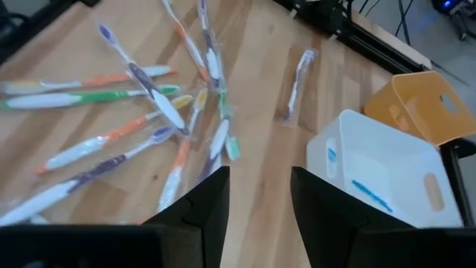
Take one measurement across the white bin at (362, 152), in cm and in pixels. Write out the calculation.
Actual size ≈ 21.3 cm
Edge pixels: (316, 135), (455, 200)
Size in pixels = √((455 - 316)² + (200 - 135)²) = 153 px
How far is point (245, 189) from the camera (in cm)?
30.9
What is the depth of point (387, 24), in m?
3.039
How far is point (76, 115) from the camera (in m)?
0.266
